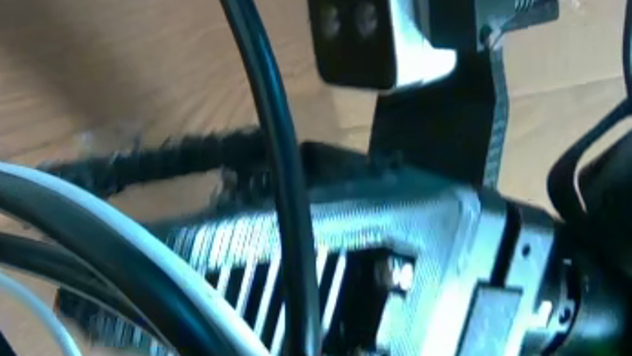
Input: Compared to pixel (479, 53), how much farther from the lens is pixel (347, 125)? Report lengths in centimeters.
Output: 79.0
Input: Compare pixel (384, 278) with pixel (187, 179): which one is closer to the camera?
Output: pixel (384, 278)
Input: How far from the camera would you say pixel (198, 300) is? Report lengths in centimeters.
Output: 6.8
